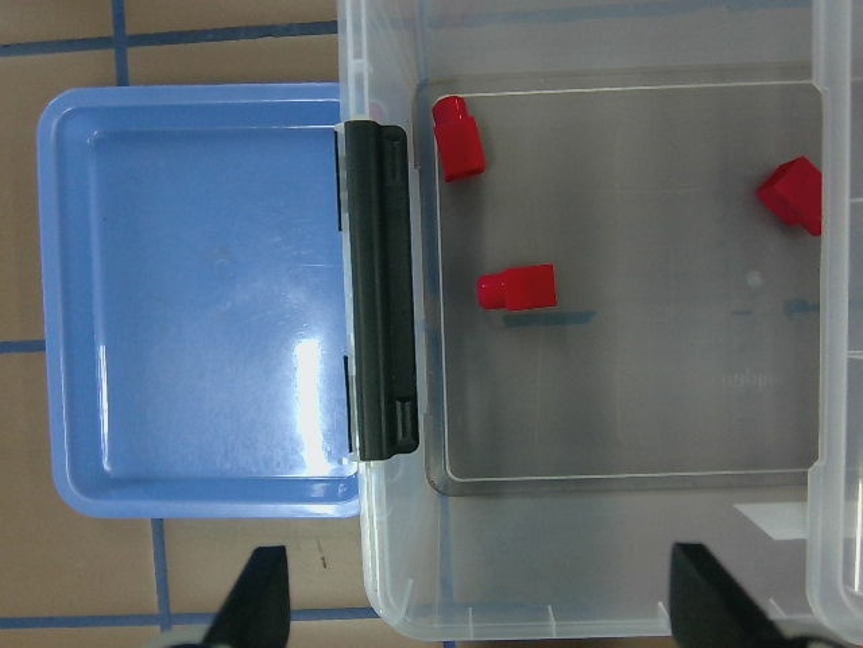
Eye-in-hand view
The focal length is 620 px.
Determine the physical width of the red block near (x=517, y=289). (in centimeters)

3.1 cm or so.

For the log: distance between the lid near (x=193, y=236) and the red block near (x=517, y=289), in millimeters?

That's roughly 265 mm.

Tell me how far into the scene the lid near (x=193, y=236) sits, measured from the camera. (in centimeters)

Looks like 50.7 cm.

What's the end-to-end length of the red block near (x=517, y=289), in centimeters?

Looks like 5.8 cm.

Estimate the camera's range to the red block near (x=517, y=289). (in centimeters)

Depth: 46.3 cm.

